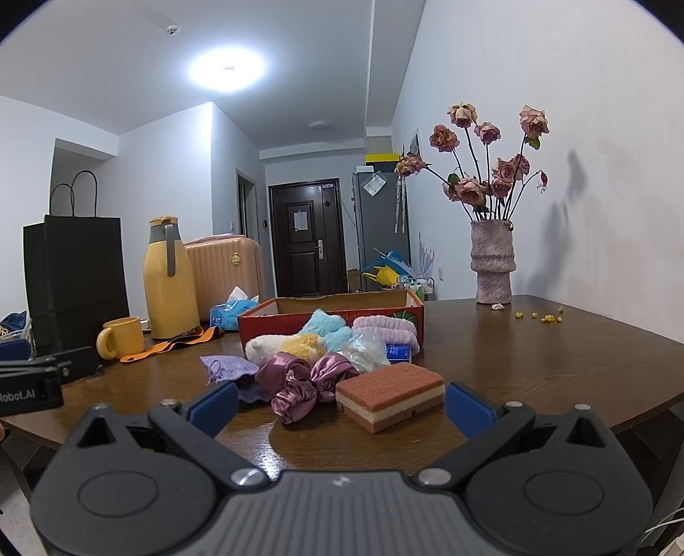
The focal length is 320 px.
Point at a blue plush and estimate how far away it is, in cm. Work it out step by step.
Pixel: (321, 323)
Edges: (308, 320), (343, 326)
Size in the image = sqrt((343 - 308)^2 + (326 - 320)^2) = 36 px
Actual size: about 5.5 cm
Distance = focal length * actual size / size in the image = 320 * 5.5 / 36 = 48.9 cm
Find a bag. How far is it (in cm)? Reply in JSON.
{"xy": [75, 279], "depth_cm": 48.3}
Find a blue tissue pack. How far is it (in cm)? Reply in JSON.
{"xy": [222, 315], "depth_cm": 73.6}
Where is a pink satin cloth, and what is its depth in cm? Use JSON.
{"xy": [293, 387], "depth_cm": 29.5}
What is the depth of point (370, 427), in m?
0.28
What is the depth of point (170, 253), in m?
0.66
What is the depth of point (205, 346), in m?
0.63
